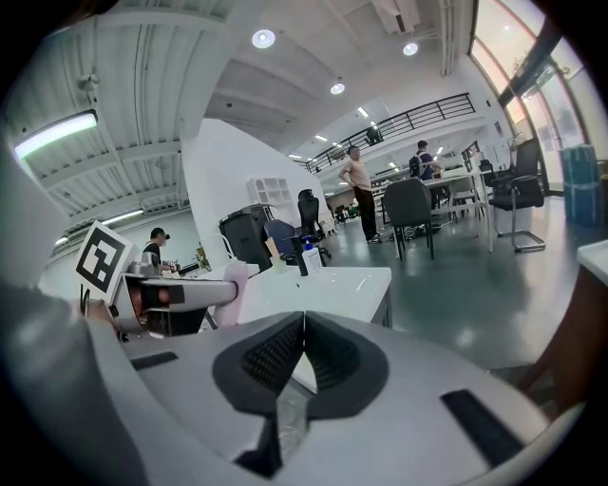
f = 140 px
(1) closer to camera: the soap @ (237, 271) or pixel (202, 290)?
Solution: pixel (202, 290)
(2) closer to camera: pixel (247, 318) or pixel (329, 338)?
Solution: pixel (329, 338)
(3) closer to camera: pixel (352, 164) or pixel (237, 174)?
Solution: pixel (352, 164)
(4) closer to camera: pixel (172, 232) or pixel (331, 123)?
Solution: pixel (172, 232)
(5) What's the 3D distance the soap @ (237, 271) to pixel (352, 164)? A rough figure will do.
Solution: 8 feet
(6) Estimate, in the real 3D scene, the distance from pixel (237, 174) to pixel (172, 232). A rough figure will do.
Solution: 9 feet
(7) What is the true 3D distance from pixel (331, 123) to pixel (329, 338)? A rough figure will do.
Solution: 21 feet
